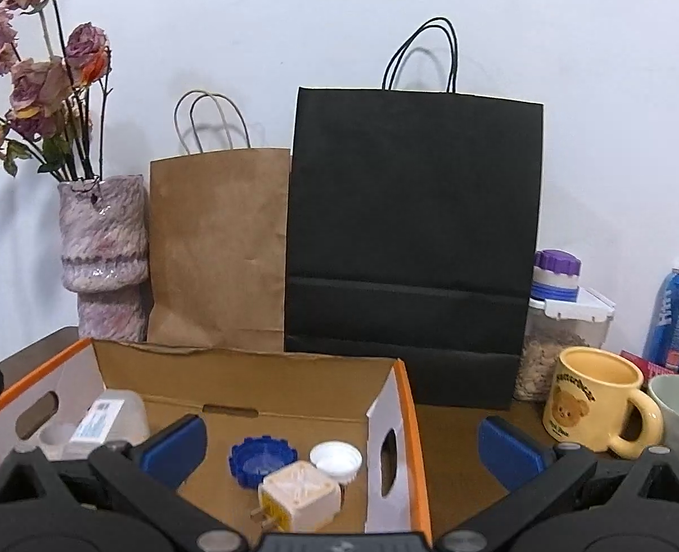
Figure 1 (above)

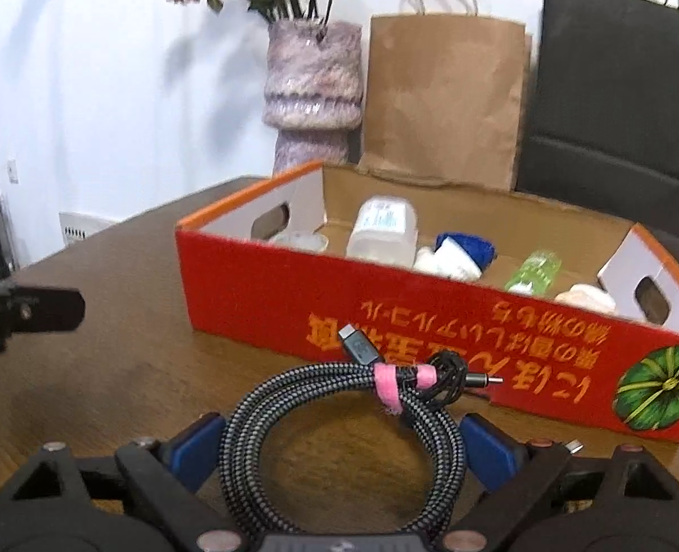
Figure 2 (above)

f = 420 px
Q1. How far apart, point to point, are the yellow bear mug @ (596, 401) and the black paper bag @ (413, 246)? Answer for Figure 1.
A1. 232 mm

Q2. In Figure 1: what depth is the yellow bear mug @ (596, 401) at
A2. 319 mm

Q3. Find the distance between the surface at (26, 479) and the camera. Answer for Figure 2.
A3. 59 mm

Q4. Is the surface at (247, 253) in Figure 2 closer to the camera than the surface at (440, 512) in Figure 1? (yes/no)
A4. yes

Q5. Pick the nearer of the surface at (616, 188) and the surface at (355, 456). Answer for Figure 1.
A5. the surface at (355, 456)

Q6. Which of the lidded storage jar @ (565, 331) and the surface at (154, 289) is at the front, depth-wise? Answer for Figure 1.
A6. the lidded storage jar @ (565, 331)

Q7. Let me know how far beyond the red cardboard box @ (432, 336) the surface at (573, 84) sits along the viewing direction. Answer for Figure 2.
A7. 156 mm

